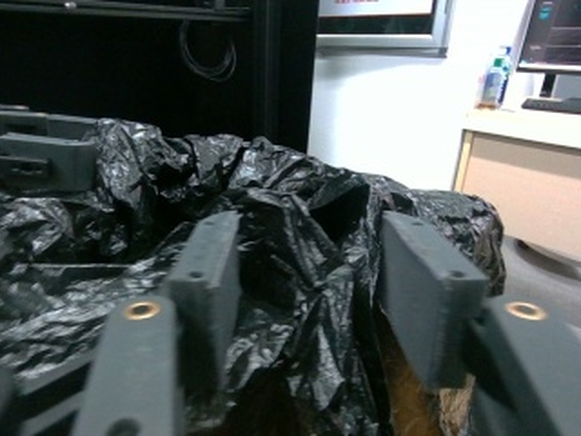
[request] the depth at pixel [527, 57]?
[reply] It's roughly 156.5 centimeters from the lens.
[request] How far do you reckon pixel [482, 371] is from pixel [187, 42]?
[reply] My estimate is 159.3 centimeters.
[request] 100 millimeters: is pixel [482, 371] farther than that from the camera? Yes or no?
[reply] No
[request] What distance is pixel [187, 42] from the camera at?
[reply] About 144.9 centimeters.
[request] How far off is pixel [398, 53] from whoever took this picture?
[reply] It's about 149.7 centimeters away.
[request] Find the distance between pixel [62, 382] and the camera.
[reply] Approximately 6.3 centimeters.
